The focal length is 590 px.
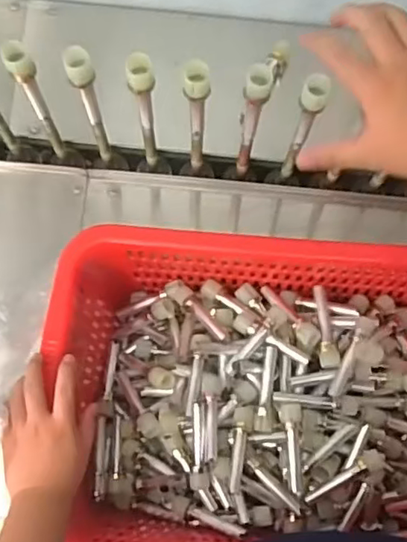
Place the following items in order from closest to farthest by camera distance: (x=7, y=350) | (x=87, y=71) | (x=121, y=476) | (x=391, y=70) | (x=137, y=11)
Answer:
(x=391, y=70) → (x=87, y=71) → (x=7, y=350) → (x=121, y=476) → (x=137, y=11)

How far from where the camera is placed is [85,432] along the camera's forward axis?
23.75 inches

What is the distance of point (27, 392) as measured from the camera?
1.884 feet

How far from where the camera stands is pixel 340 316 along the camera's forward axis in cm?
69.2

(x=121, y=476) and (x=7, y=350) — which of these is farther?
(x=121, y=476)

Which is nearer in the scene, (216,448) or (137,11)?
(216,448)

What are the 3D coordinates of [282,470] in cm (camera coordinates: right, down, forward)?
(9.3, 23.2, 66.2)

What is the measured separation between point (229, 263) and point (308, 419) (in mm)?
197

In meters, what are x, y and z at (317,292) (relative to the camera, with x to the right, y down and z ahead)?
(0.133, 0.026, 0.693)

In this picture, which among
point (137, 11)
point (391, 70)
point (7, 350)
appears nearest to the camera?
point (391, 70)

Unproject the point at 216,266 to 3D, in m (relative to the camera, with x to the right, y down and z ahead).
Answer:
(0.015, -0.003, 0.685)

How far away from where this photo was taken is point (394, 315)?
71.3 centimetres

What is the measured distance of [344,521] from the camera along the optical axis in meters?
0.645

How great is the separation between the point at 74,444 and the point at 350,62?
41.2 cm

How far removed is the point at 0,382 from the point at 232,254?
0.286 meters

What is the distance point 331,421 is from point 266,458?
0.087 m

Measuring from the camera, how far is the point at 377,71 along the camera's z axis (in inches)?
17.92

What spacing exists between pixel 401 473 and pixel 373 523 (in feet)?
0.216

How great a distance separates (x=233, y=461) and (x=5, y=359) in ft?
0.888

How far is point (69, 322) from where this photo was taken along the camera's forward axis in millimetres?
642

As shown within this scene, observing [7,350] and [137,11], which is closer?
[7,350]

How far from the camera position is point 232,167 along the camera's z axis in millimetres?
698

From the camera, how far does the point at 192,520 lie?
2.125 ft
